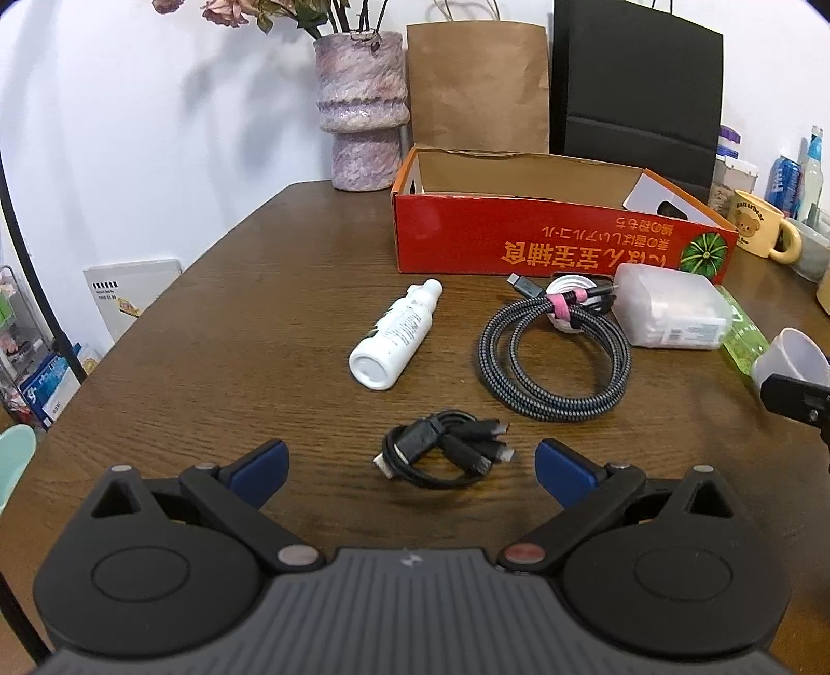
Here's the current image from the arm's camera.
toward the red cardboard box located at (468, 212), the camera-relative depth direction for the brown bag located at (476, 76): closer
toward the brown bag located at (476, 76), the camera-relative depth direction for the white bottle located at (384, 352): farther
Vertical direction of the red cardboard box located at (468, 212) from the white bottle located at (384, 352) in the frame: up
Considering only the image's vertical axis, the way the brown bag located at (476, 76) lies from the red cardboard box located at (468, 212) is up.
